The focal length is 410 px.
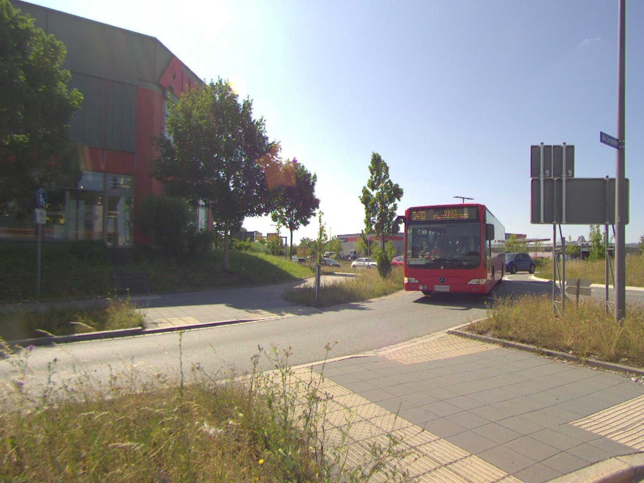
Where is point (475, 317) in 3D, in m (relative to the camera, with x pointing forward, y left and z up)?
(7.82, -3.01, -1.44)

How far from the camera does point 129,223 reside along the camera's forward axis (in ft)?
71.4

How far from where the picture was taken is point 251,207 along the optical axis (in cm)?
1702

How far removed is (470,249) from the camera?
1282 centimetres

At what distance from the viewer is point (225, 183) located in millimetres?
16606

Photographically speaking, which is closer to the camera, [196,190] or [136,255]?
[196,190]

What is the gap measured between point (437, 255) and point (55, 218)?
61.3ft

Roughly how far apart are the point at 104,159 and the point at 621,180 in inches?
857

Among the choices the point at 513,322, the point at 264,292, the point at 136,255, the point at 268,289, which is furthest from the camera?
the point at 136,255

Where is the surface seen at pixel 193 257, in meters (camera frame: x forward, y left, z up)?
(20.02, 6.17, -0.76)

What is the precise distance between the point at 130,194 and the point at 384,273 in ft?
46.2

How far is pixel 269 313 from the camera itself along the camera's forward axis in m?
10.3

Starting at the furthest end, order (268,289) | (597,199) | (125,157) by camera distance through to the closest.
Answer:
(125,157) → (268,289) → (597,199)

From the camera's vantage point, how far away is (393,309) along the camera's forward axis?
9.95 metres

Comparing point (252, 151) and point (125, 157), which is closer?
point (252, 151)

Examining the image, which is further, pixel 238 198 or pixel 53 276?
pixel 238 198

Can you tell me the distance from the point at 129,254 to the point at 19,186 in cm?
585

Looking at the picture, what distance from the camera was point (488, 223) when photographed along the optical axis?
1202 cm

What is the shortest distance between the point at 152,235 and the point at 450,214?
14143 millimetres

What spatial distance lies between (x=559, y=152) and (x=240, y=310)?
8.03m

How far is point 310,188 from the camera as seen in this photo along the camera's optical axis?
31.8m

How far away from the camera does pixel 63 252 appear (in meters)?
17.5

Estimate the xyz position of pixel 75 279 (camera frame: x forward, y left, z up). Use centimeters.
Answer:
(1411, 818, -121)
